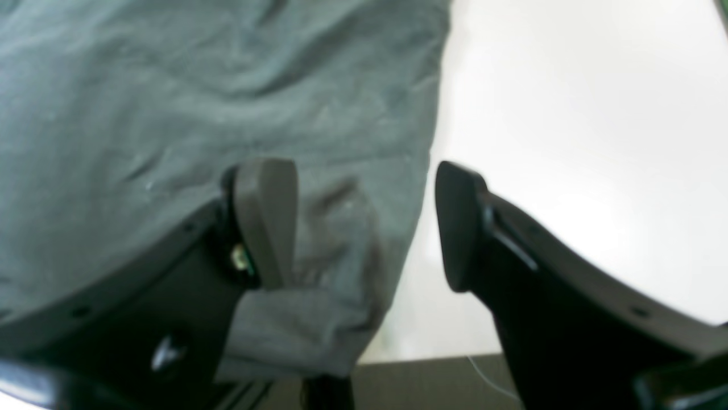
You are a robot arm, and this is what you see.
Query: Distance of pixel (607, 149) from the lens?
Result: 15.1 cm
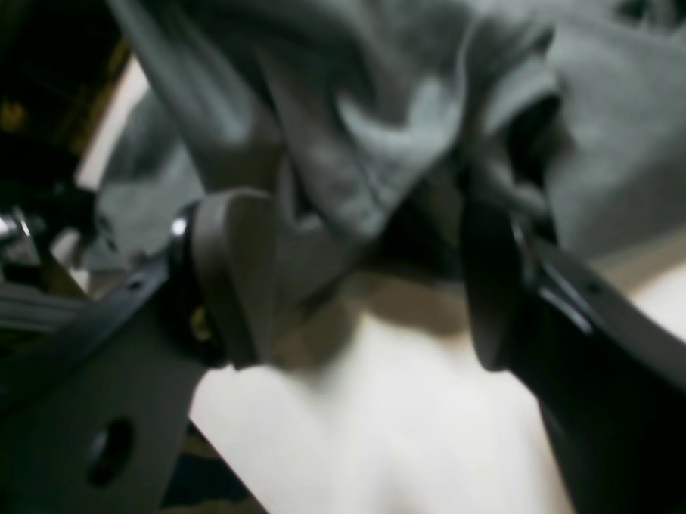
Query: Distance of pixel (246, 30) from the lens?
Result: 15.1 cm
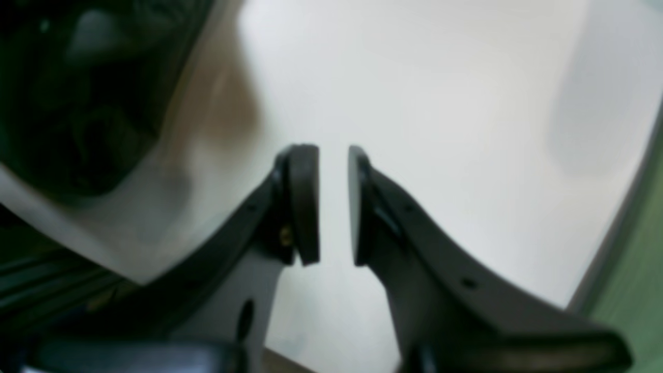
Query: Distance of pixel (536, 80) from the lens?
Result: 21.5 cm
